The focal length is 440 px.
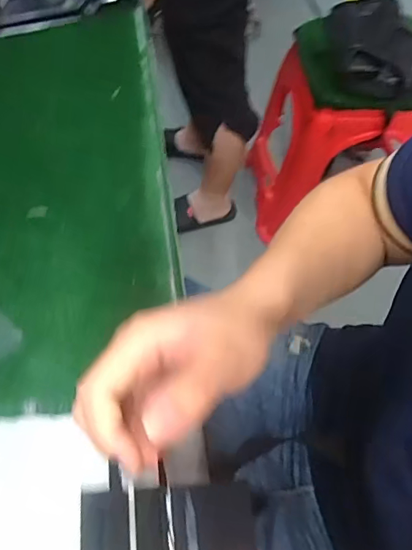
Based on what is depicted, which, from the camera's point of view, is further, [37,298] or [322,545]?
[322,545]

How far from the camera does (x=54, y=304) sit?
0.990 feet

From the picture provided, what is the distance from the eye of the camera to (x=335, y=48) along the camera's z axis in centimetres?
88.3

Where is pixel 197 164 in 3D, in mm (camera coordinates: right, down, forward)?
(-31, -330, 1331)

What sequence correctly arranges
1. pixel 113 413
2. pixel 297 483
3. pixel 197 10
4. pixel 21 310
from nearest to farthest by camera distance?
pixel 113 413 < pixel 21 310 < pixel 297 483 < pixel 197 10

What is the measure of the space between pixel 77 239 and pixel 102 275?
39 mm

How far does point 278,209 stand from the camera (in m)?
1.135

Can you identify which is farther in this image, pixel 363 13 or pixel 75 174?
pixel 363 13

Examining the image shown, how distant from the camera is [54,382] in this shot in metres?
0.280

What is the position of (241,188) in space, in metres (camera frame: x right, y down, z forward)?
(0.092, -0.236, 1.227)

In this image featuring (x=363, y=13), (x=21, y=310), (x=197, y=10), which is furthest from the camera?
(x=363, y=13)

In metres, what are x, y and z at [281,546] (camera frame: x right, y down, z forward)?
(0.071, 0.267, 0.450)

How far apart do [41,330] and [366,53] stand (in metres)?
0.844

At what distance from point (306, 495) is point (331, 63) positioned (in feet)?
2.526

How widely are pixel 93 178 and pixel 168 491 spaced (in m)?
0.264

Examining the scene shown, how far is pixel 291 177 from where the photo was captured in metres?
1.058

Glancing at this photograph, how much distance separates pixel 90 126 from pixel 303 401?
357 millimetres

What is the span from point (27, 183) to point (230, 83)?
641mm

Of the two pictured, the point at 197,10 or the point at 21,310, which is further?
the point at 197,10

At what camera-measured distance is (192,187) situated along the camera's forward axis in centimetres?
135.3

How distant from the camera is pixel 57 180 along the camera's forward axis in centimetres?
36.1

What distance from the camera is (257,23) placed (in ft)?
5.058

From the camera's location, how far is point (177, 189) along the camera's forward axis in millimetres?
1356
